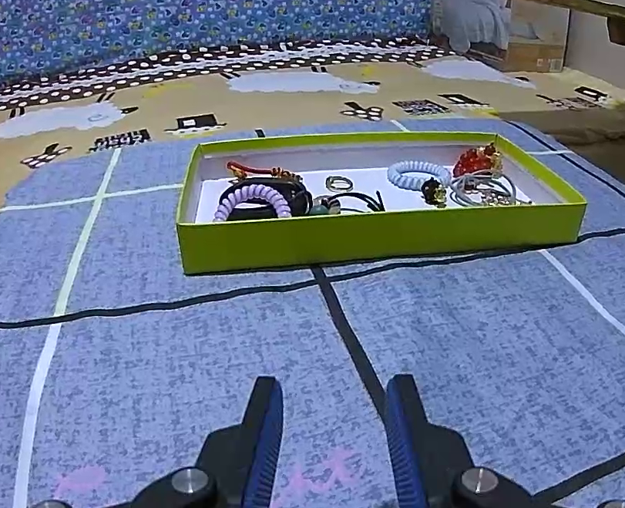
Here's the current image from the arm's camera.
I want to know how far the red ornament at x=478, y=159 is from the camera.
=> Approx. 0.391 m.
I want the one farther from the camera, the spot at x=294, y=172 or the shallow lime-green box at x=378, y=239.
=> The spot at x=294, y=172.
How far does the spot at x=522, y=435 lie from the point of view of this shot?
=> Approx. 0.177 m.
Say whether the spot at x=520, y=355 is located less than 0.4 m from the camera that shot this. Return a boolean.
=> True
please estimate depth for the spot at x=124, y=277
=> Approx. 0.281 m.
In terms of distance from the camera, does the spot at x=432, y=8 exceed the spot at x=31, y=41? Return a boolean.
=> True
